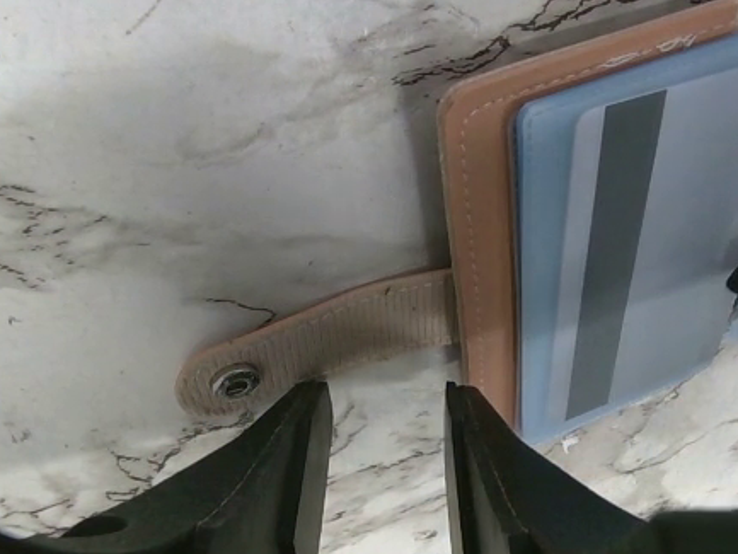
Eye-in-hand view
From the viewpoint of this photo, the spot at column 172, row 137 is 10.9cm away.
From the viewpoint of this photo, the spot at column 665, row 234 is 13.9cm away.
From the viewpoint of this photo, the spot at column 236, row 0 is 10.0cm away.
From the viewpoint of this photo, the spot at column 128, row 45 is 9.9cm away.
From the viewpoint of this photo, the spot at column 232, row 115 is 10.9cm away.
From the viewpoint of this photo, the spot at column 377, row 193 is 12.5cm away.
